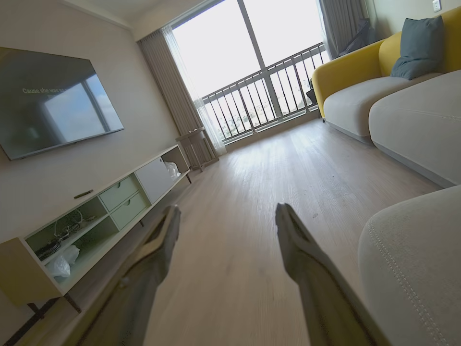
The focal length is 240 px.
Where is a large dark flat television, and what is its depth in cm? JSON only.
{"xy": [34, 96], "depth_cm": 161.7}
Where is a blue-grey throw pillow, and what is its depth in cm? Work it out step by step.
Position in the image: (416, 47)
Endpoints: (415, 77), (427, 18)
Apparent span = sqrt((427 - 415)^2 + (77 - 18)^2) = 60 px
Physical span: about 33.3 cm
Distance from the camera = focal length * physical span / apparent span = 240 * 33.3 / 60 = 133.2 cm
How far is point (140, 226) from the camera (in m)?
2.06
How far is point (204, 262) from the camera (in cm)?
117.1
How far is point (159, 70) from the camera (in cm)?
345.0
